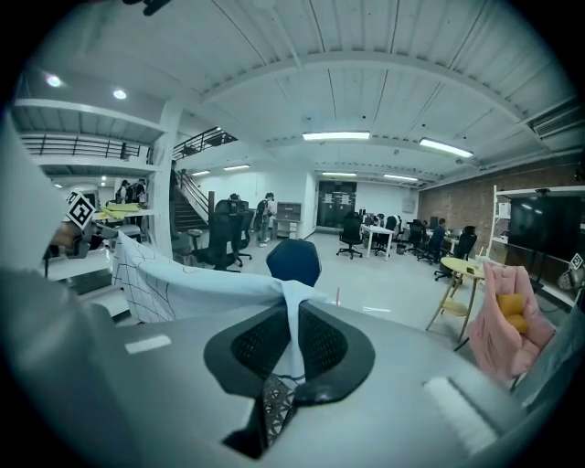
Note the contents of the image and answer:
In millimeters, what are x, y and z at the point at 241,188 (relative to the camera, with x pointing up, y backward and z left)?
(1534, -4741, 1980)

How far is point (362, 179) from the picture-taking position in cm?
458.6

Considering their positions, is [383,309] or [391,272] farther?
[391,272]

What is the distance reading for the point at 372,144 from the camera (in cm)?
256.0

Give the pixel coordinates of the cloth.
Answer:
(182,283)

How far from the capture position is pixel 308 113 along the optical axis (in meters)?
2.050

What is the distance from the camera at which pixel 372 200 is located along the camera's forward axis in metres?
4.584

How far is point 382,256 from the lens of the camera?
3426 mm

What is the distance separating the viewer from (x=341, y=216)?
16.283 ft

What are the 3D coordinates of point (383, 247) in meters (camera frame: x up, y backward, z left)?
(-0.489, -3.642, -2.566)

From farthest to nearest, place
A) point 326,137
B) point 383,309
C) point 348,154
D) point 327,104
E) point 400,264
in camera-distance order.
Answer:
point 348,154 > point 400,264 > point 326,137 > point 327,104 > point 383,309

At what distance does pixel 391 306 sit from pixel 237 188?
213.49 inches

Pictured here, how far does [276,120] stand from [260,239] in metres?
2.928

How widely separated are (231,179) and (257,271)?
4036mm

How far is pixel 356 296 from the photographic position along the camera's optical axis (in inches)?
69.08

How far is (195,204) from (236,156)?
248.7 cm

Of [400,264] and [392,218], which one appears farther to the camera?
[392,218]

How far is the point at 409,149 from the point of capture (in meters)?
2.312
